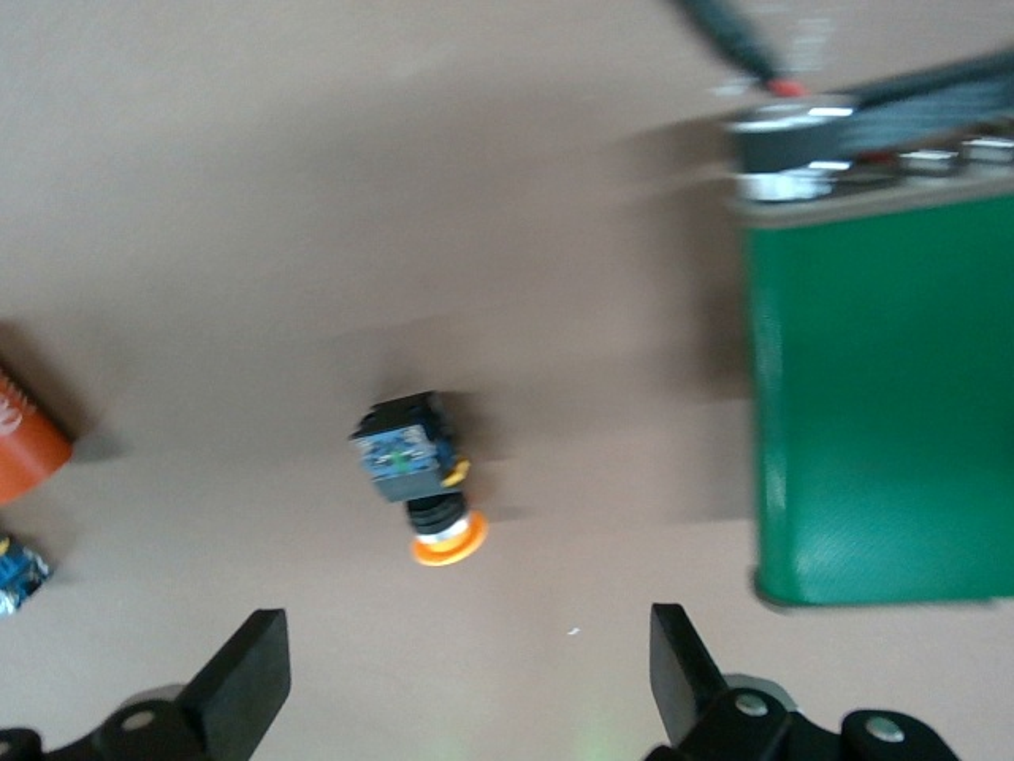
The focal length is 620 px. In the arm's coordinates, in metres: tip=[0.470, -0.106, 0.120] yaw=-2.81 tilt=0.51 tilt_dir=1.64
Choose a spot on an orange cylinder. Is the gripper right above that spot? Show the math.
Orange cylinder: at (34, 444)
Going straight down, the gripper lands at: (527, 368)
Gap right in the image ≈ -0.244 m
Gap up in the image ≈ -0.043 m
Image right, in the arm's axes = (cos(yaw), sin(yaw)) = (cos(-2.81), sin(-2.81)) = (-0.946, -0.326)
Image up, in the arm's axes = (-sin(yaw), cos(yaw)) = (0.326, -0.946)
Move = gap right × image right + gap up × image up = -0.244 × (-0.946, -0.326) + (-0.043) × (0.326, -0.946) = (0.217, 0.120) m
Goal = tip + move = (0.470, -0.106) + (0.217, 0.120) = (0.687, 0.014) m
Length of the move = √(0.217² + 0.120²) = 0.248 m
Lined up (within 0.02 m)? 0.248 ≥ 0.02, so no
